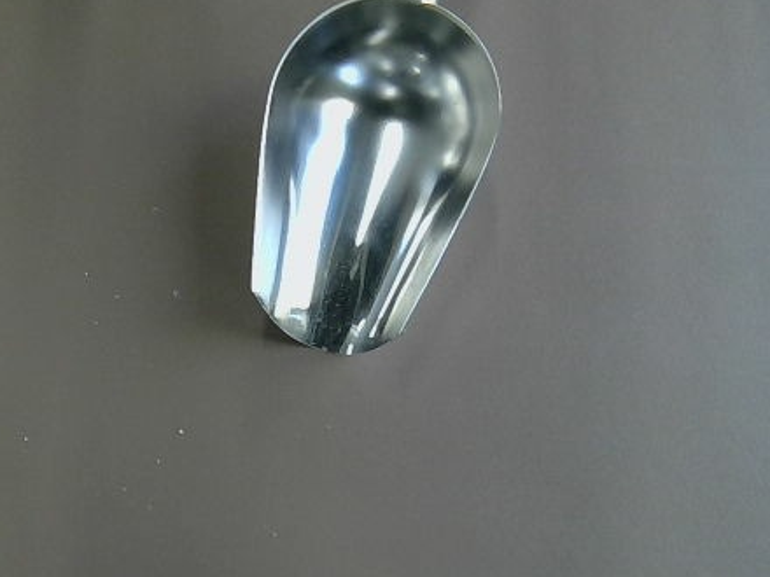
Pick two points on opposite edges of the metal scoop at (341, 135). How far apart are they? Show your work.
Physical size ≈ 9.4 cm
Opposite edges: (266, 111), (477, 181)
Size in the image = √((477 - 266)² + (181 - 111)²) = 222 px
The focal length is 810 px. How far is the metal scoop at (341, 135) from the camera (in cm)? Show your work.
Distance = focal length · physical size / size in the image = 810 · 9.4 / 222 = 34.3 cm
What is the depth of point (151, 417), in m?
0.360
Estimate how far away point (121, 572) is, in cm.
34.8
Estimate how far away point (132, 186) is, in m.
0.380
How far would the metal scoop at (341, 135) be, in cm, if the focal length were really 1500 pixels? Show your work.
Distance = focal length · physical size / size in the image = 1500 · 9.4 / 222 = 63.5 cm
